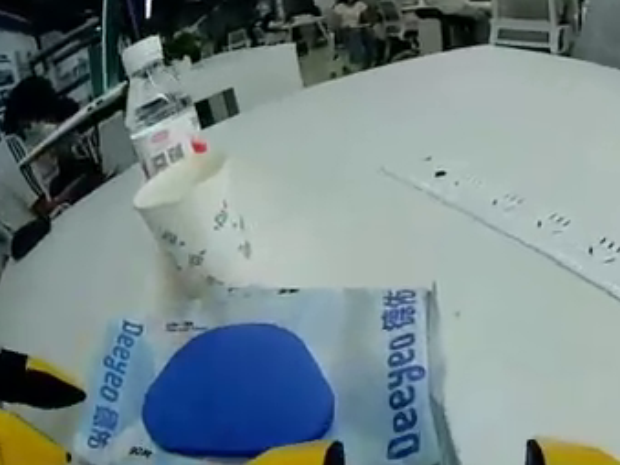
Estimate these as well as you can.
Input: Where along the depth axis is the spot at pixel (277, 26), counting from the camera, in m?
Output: 5.085 meters, roughly.
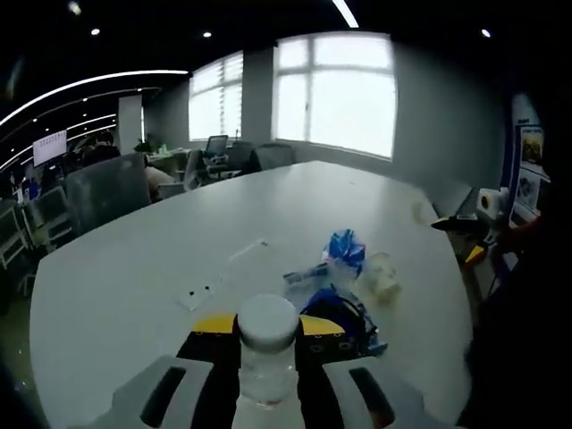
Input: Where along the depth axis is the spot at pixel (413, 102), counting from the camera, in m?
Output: 1.439 meters, roughly.
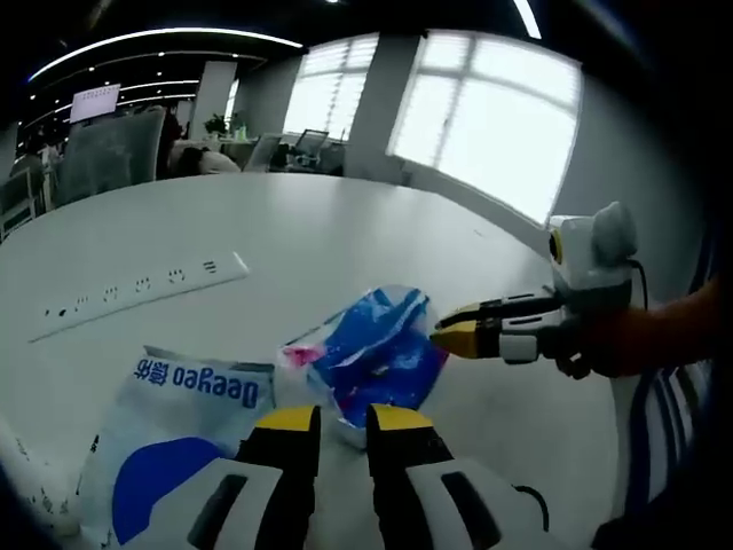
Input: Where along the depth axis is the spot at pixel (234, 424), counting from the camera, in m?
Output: 0.115 meters, roughly.
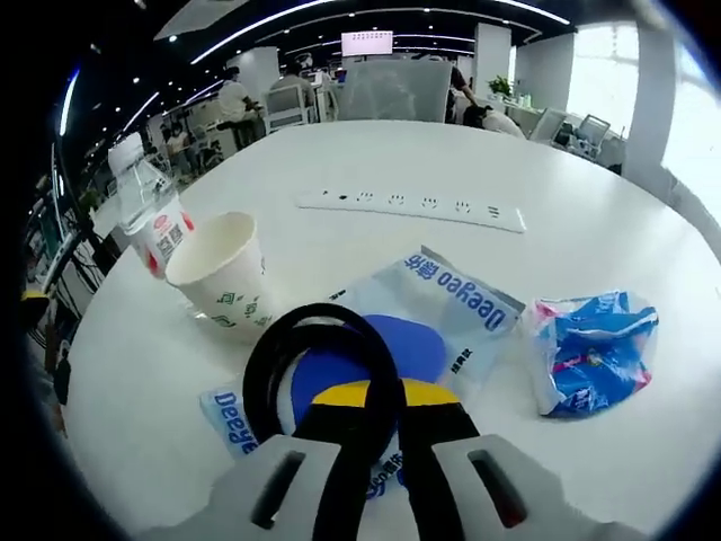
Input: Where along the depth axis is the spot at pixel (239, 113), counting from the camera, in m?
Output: 2.493 meters, roughly.
